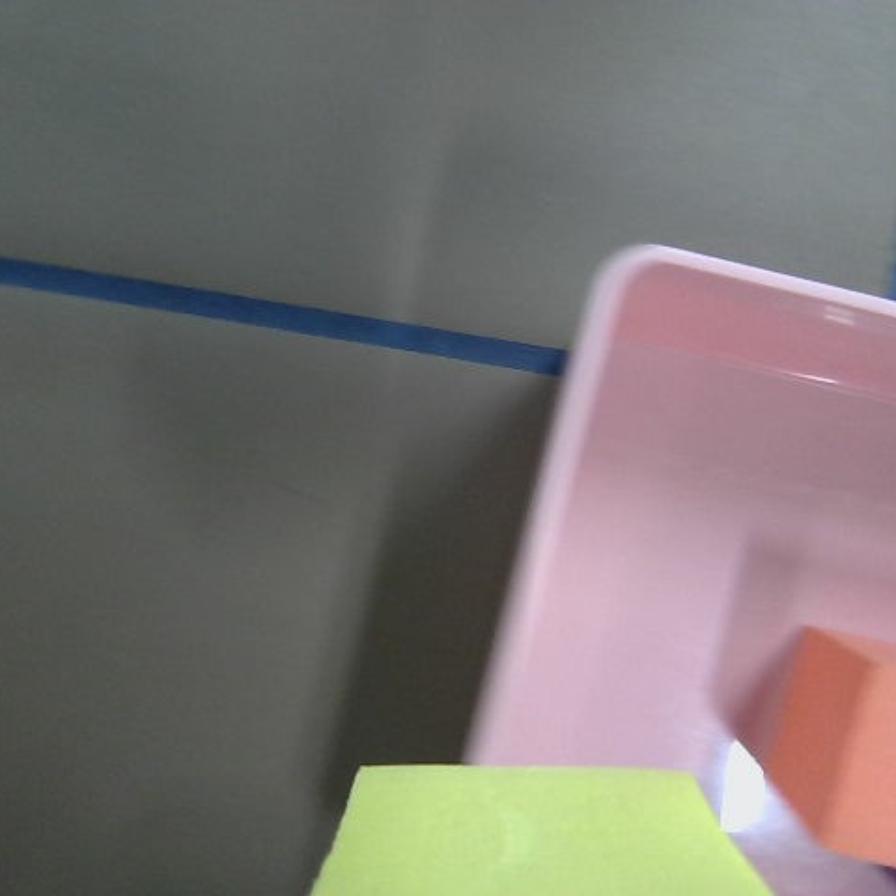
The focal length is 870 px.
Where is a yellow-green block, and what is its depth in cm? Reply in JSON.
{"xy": [424, 829], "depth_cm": 12.5}
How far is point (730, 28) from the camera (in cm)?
32.6
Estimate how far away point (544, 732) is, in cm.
32.9
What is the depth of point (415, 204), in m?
0.325
